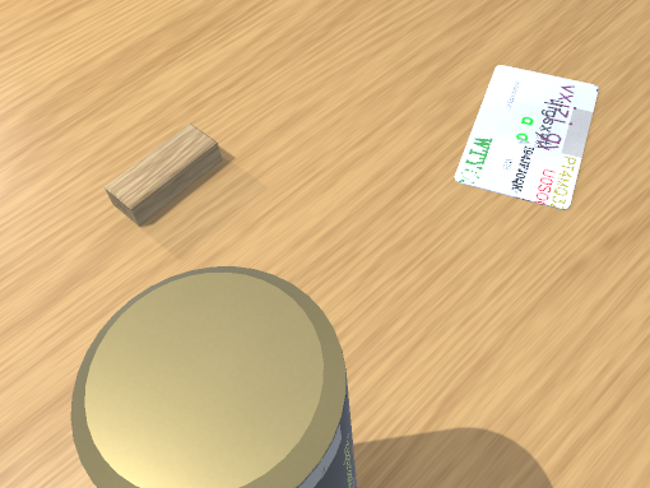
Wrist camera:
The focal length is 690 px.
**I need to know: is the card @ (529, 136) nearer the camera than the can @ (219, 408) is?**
No.

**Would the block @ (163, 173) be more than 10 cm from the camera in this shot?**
Yes.

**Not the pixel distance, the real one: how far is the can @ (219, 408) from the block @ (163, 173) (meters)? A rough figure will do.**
Approximately 0.21 m.

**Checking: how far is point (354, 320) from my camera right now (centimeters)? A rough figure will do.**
Approximately 29 cm.

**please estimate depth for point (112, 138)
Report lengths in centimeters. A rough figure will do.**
Approximately 35 cm.

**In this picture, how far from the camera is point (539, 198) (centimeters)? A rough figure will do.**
Approximately 31 cm.

